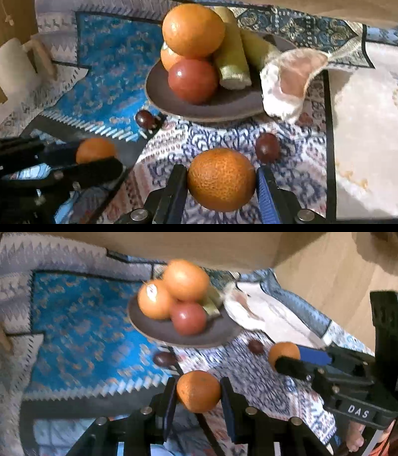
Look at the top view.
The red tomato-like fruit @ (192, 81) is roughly 4.7 cm across.
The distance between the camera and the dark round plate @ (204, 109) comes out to 23.1 cm.
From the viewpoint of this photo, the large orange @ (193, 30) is 19.5 cm away.
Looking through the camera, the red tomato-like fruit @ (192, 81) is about 21.6 cm away.
